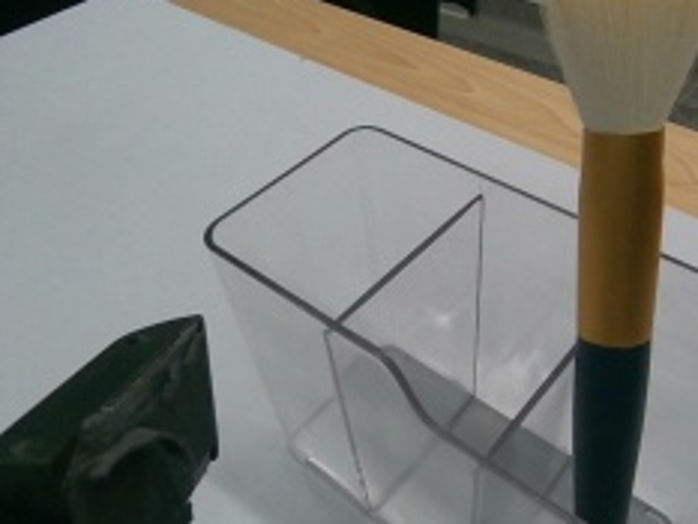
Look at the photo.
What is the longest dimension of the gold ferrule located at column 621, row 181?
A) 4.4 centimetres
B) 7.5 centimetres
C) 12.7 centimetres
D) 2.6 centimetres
A
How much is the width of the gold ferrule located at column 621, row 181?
1.6 centimetres
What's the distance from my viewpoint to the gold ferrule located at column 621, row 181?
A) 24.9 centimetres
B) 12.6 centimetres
B
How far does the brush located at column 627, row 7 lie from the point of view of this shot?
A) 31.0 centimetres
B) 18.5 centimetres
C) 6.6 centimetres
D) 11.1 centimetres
D
